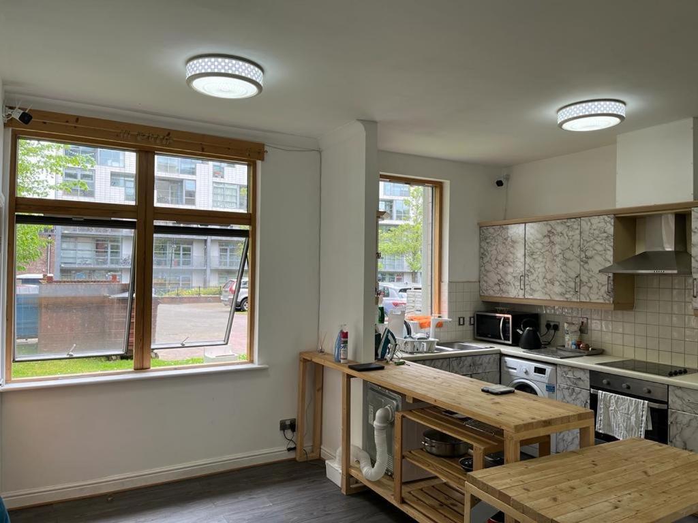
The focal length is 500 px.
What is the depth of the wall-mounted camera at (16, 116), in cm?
320.7
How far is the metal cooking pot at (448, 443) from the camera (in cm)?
308.0
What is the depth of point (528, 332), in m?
4.598
